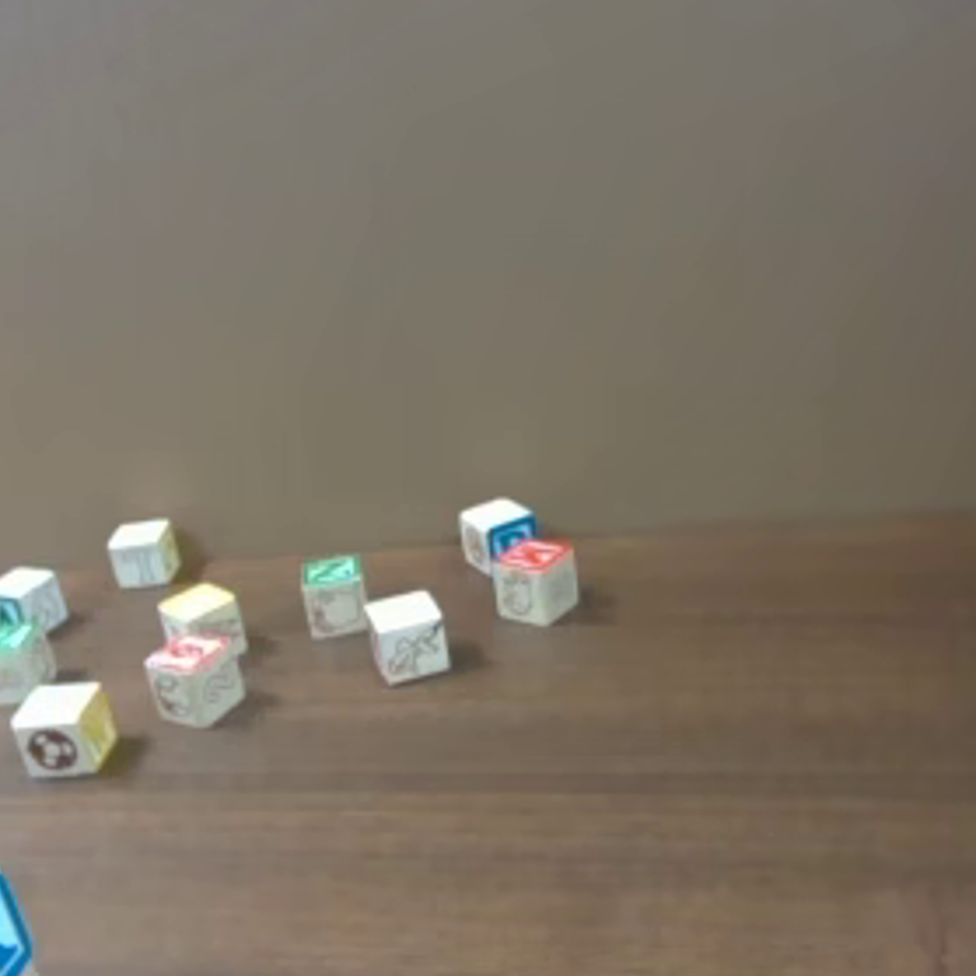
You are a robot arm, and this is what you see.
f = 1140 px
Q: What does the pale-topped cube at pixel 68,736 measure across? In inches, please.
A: 1.6 inches
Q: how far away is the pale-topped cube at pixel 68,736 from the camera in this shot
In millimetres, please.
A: 479 millimetres
